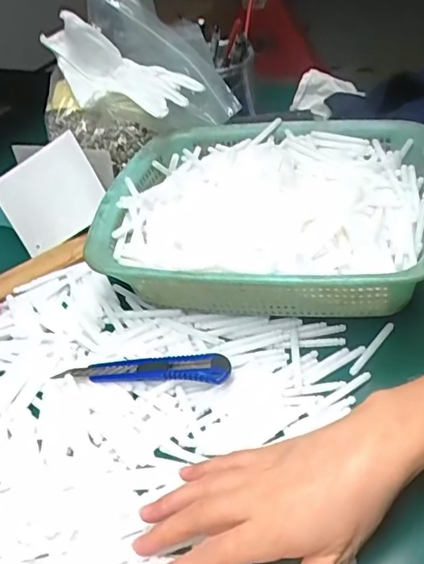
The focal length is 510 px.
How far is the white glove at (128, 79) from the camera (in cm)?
50.7
